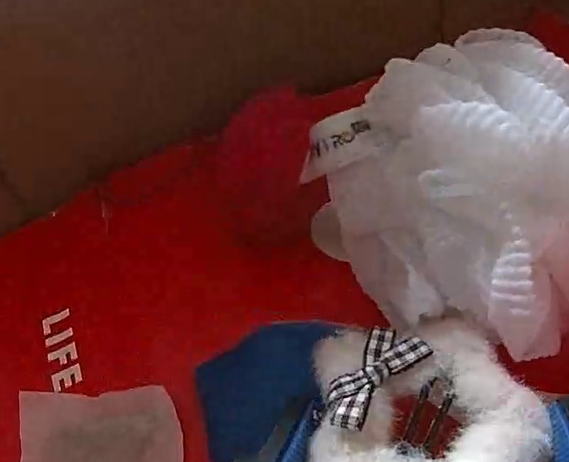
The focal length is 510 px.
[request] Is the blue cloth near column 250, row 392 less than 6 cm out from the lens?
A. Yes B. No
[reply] B
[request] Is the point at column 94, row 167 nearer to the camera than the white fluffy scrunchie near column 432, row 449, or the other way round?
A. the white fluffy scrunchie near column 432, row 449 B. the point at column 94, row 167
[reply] A
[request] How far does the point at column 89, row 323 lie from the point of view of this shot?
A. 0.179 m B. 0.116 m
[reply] A
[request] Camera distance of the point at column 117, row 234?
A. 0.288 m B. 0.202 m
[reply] B
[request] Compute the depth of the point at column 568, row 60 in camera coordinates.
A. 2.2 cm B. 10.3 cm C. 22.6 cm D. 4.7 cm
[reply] C
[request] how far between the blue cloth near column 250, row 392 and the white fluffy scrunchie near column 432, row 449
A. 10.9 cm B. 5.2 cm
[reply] B
